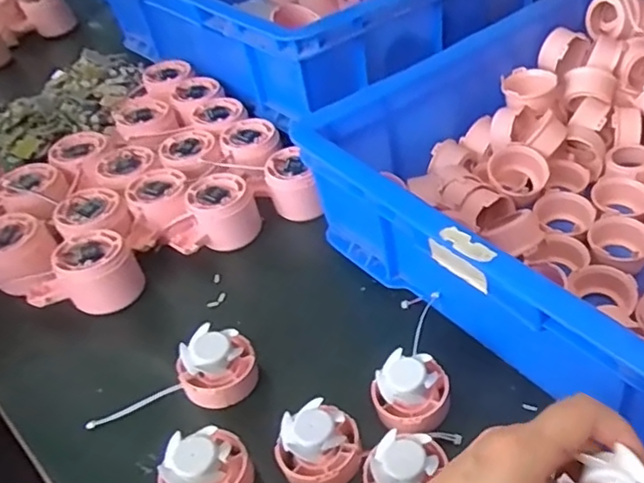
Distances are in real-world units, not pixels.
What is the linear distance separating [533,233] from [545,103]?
0.16 m

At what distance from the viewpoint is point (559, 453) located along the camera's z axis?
0.23 metres

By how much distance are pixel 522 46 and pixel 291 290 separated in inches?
12.88

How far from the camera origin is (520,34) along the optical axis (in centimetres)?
56.8

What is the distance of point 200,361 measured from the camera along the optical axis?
44.3 cm

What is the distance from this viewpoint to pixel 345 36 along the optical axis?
592mm

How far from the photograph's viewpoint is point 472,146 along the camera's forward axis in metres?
0.56

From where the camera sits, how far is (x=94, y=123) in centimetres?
76.2

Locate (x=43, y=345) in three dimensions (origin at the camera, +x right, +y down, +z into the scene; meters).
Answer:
(-0.227, 0.091, 0.559)

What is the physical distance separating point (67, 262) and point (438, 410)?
324mm

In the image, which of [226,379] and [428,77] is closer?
[226,379]

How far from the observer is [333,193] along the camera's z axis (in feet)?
1.66

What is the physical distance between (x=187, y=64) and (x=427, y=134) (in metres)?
0.33

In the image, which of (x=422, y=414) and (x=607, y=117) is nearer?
(x=422, y=414)

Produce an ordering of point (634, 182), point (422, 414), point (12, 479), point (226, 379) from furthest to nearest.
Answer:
point (12, 479) → point (634, 182) → point (226, 379) → point (422, 414)

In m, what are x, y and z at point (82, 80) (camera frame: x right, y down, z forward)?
(-0.271, -0.187, 0.801)

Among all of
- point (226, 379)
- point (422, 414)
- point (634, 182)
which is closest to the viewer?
point (422, 414)

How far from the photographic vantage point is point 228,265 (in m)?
0.57

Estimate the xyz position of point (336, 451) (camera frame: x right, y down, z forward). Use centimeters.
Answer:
(1.2, 14.1, 39.4)

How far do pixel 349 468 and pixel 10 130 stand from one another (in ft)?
1.96

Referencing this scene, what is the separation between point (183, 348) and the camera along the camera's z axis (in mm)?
455

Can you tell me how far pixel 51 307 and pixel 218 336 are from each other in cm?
18.7

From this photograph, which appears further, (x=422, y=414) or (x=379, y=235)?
(x=379, y=235)
